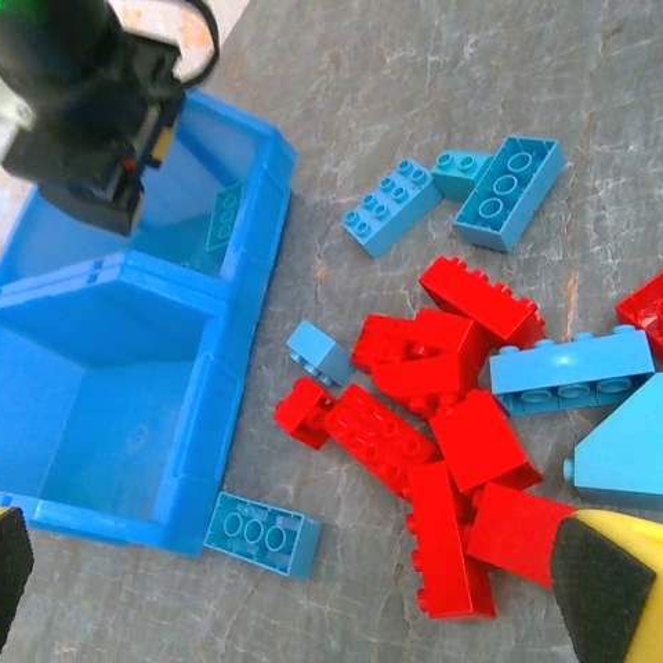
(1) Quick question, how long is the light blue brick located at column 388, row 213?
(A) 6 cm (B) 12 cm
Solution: A
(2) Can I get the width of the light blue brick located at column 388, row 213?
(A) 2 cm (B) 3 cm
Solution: B
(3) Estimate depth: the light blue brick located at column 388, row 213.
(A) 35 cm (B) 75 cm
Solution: A
